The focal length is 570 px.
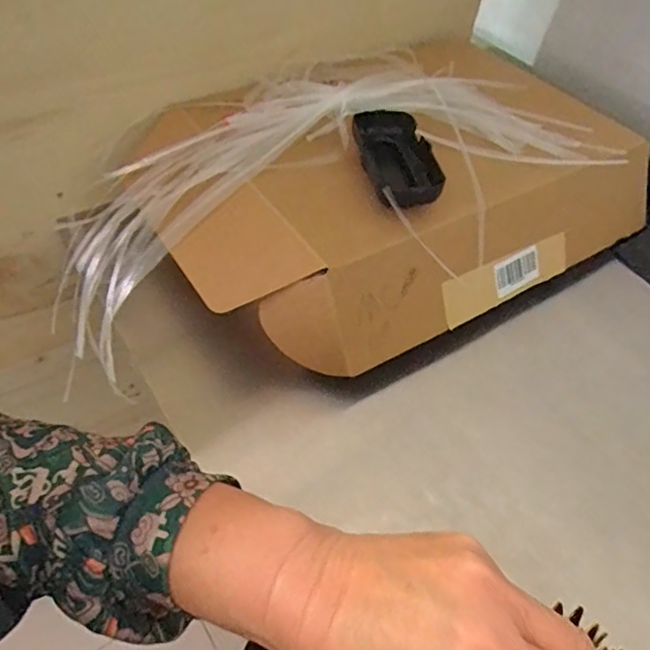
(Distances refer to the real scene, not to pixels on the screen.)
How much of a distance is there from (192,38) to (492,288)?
0.334m

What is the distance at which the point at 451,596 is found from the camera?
0.669ft

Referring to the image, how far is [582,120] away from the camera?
526 millimetres

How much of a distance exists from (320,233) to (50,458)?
22.6cm

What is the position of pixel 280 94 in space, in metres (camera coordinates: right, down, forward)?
(-0.037, -0.190, 0.467)

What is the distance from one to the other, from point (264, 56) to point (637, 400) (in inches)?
17.46

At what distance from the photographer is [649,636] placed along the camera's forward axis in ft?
1.095

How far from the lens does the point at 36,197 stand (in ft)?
1.658

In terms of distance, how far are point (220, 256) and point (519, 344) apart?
0.256m

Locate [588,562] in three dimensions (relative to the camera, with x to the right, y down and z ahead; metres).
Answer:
(0.167, 0.150, 0.359)

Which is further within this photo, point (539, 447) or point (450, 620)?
point (539, 447)

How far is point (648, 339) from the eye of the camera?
18.98 inches

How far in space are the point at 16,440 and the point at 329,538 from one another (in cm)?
16.3

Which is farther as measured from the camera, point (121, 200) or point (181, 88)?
point (181, 88)

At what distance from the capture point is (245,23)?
0.502 metres

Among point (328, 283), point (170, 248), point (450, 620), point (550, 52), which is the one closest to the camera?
point (450, 620)

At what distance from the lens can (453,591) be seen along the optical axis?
0.205 meters

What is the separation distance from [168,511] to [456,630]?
131 mm

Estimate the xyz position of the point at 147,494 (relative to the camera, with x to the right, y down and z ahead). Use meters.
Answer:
(-0.082, 0.078, 0.262)

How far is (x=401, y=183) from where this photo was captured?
1.411 feet

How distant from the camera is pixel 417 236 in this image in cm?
41.0

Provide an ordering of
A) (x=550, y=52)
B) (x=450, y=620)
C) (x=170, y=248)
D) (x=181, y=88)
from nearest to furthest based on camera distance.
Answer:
(x=450, y=620)
(x=170, y=248)
(x=181, y=88)
(x=550, y=52)

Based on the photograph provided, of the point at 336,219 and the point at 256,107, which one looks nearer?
the point at 336,219
